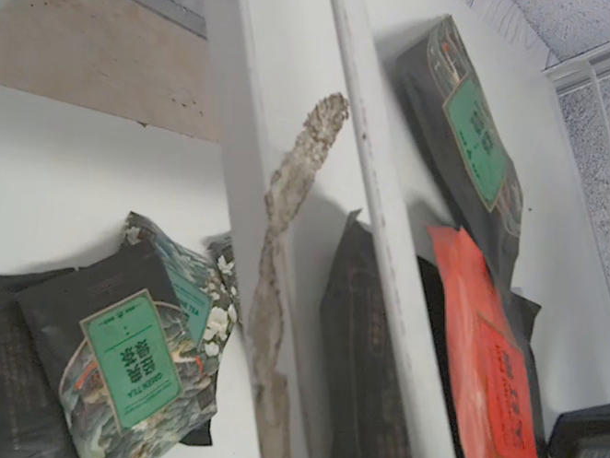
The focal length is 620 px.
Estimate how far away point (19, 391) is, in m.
0.24
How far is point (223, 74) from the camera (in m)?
0.14
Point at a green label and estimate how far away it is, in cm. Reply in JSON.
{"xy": [124, 333], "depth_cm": 27.5}
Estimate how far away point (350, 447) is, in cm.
12.2
